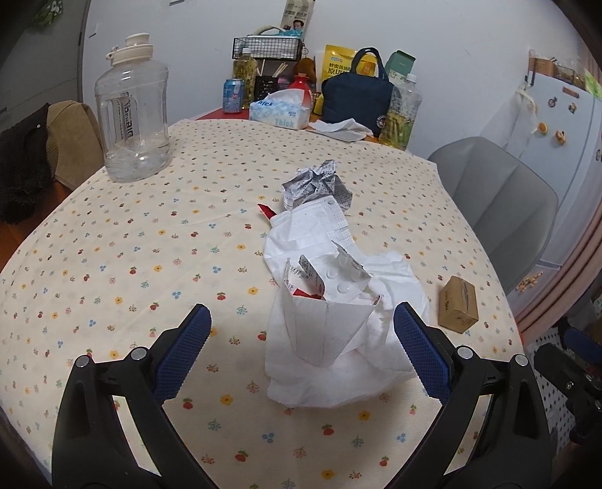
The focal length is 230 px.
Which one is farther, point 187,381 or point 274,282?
point 274,282

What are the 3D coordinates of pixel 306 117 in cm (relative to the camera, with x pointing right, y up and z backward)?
(1.6, 31.8, -54.0)

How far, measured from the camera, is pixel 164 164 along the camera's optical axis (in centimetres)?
31.1

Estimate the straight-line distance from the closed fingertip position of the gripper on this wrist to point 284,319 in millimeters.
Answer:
43

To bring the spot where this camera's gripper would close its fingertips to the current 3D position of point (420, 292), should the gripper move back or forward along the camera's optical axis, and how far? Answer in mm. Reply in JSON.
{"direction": "forward", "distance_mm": 23}

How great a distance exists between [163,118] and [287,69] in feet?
2.127

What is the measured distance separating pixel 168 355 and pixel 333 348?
93 mm

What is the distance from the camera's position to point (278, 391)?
0.123m

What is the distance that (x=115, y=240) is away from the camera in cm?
18.7

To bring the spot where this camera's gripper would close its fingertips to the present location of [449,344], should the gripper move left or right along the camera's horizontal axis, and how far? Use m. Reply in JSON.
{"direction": "right", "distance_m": 0.058}

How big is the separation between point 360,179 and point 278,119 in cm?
28.5

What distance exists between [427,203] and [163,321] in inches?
16.05

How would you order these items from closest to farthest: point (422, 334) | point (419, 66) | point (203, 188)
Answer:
point (422, 334)
point (203, 188)
point (419, 66)

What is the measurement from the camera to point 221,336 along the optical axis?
14.6cm

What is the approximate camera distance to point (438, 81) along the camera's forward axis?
715 mm

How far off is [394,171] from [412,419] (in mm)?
435

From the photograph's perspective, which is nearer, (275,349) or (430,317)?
(275,349)

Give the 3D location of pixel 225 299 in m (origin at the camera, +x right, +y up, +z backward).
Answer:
(-0.058, -0.045, -0.168)

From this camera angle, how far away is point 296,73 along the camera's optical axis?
0.742 meters

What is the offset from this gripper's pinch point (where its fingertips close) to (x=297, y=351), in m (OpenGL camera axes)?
(-0.002, -0.039, -0.011)

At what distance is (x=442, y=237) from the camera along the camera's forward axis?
0.284 metres

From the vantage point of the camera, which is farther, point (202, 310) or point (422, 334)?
point (202, 310)

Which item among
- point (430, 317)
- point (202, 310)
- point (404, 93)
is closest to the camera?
point (202, 310)

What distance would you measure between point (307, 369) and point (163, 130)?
0.369m

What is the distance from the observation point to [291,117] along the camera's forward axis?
0.495m

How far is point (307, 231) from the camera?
0.707ft

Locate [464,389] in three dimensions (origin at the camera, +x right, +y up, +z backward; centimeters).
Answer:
(4.8, -4.4, -4.4)
